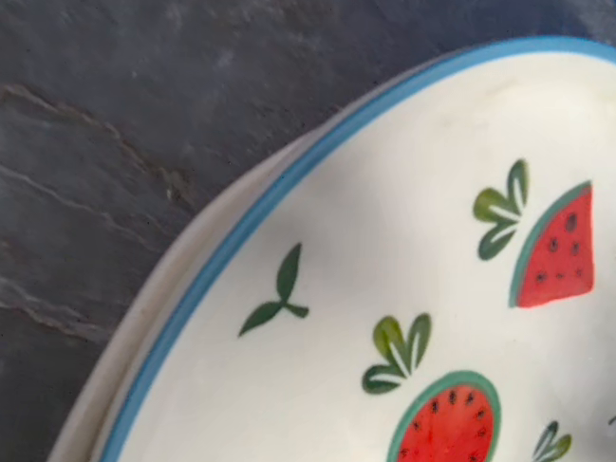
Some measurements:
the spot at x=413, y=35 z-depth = 6 inches
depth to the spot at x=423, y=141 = 5 inches
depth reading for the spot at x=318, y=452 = 5 inches
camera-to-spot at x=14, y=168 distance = 4 inches
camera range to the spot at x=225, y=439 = 5 inches
